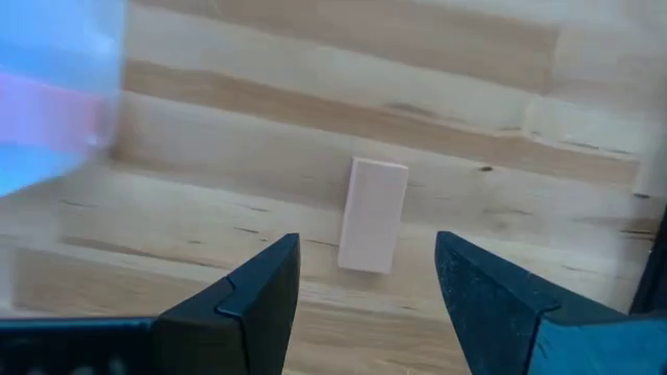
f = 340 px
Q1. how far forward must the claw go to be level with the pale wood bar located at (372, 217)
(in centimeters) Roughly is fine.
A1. approximately 9 centimeters

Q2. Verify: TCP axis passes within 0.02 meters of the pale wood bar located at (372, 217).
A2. no

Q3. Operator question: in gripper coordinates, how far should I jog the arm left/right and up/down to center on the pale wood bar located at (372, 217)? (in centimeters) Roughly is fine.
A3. right 1 centimeter and down 3 centimeters

